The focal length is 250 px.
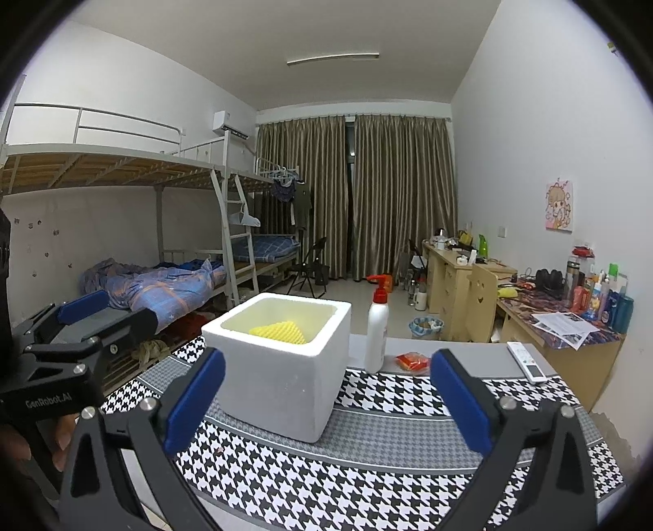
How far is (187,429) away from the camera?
6.8 cm

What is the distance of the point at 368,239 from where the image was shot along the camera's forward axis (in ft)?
12.790

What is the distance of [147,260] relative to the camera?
217.9 cm

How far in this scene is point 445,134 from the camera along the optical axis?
3.215 m

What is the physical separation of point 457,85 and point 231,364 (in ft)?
13.645

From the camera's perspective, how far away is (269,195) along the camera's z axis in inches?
161.73

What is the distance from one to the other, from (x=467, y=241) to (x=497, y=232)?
0.696 meters

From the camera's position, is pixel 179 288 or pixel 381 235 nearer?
pixel 179 288

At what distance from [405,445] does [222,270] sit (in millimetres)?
2049

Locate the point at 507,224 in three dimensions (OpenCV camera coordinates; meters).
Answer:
(1.622, -0.487, 1.781)

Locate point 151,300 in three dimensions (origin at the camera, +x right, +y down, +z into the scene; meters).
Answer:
(-1.043, 0.134, 1.223)

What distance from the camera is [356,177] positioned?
3710 mm

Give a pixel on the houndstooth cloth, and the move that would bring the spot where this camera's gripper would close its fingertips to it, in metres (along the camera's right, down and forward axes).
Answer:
(367, 471), offset (0.053, 0.217, 0.125)

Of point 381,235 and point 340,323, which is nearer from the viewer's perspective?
point 340,323

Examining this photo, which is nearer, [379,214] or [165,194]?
[165,194]

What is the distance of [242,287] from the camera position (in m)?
2.646

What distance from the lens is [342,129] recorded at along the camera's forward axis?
3585 mm

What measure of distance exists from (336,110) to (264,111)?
54.76 inches
